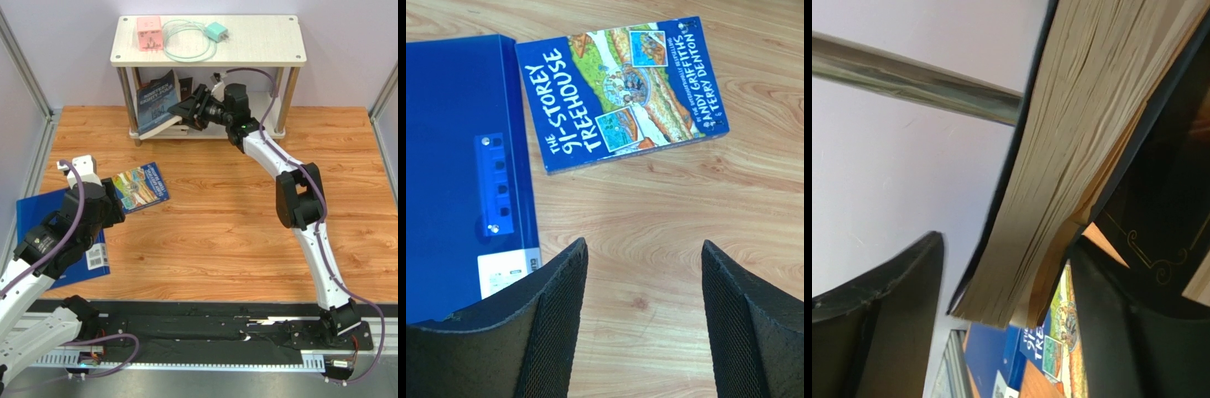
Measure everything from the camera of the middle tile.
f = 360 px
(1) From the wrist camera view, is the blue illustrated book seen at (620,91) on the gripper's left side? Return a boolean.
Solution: true
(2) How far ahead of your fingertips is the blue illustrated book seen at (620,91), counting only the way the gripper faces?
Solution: 24.1 cm
